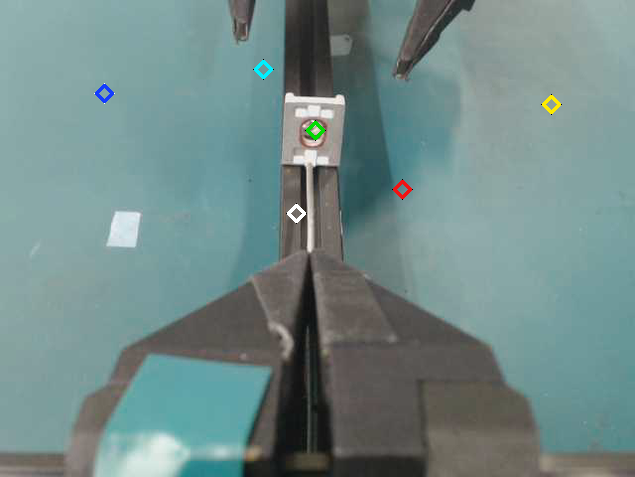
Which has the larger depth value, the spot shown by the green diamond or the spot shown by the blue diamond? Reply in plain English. Comparing how far the spot shown by the green diamond and the spot shown by the blue diamond are from the camera, the farther is the spot shown by the blue diamond.
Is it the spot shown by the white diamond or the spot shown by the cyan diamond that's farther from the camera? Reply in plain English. Of the spot shown by the white diamond and the spot shown by the cyan diamond, the camera is farther from the spot shown by the cyan diamond.
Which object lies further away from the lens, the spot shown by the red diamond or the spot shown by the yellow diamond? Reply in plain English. In this photo, of the spot shown by the red diamond and the spot shown by the yellow diamond, the more distant one is the spot shown by the yellow diamond.
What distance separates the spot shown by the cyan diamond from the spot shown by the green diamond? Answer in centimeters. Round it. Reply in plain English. Taking depth into account, the spot shown by the cyan diamond and the spot shown by the green diamond are 12 centimeters apart.
